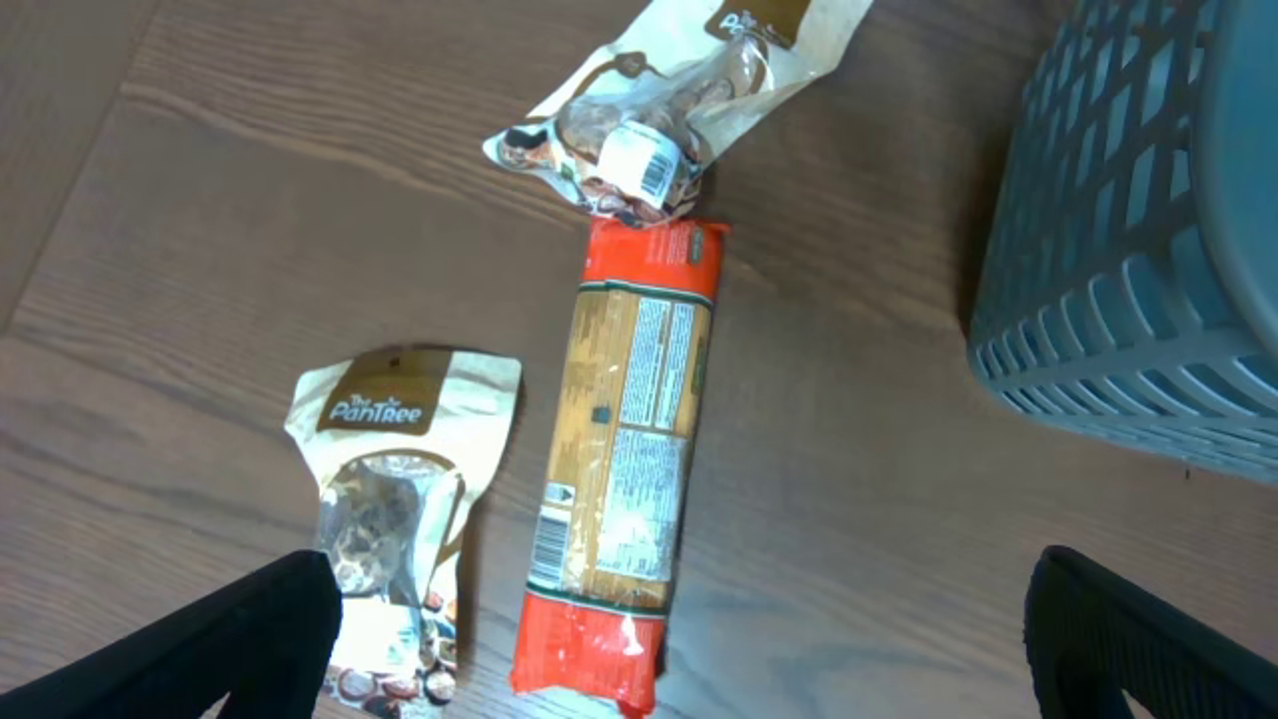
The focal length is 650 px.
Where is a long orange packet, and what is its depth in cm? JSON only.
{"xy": [596, 600], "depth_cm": 35.9}
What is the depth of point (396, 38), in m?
0.471
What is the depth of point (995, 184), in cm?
41.1
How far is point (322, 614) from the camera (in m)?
0.092
